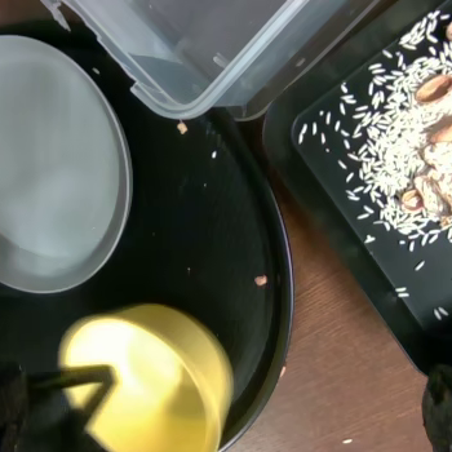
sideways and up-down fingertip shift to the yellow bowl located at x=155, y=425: 52 millimeters to the left, 197 millimeters down
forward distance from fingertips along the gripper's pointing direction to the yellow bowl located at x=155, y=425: 157 millimeters
